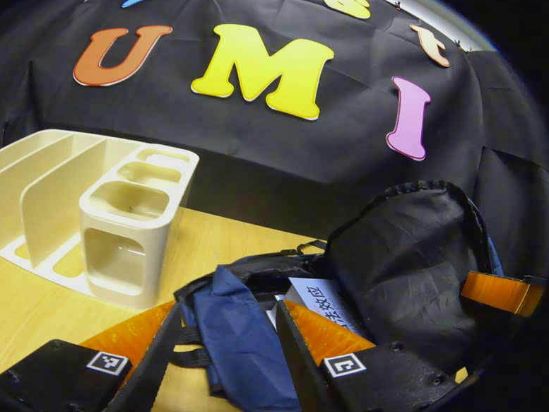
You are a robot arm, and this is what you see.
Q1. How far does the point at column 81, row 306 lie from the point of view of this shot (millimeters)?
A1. 157 mm

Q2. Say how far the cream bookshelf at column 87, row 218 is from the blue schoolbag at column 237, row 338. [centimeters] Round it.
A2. 21 cm

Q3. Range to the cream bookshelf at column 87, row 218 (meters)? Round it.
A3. 0.16 m

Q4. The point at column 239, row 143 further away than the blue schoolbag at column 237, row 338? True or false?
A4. True

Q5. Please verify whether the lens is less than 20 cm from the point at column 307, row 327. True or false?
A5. True

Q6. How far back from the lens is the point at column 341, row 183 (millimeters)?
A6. 593 mm

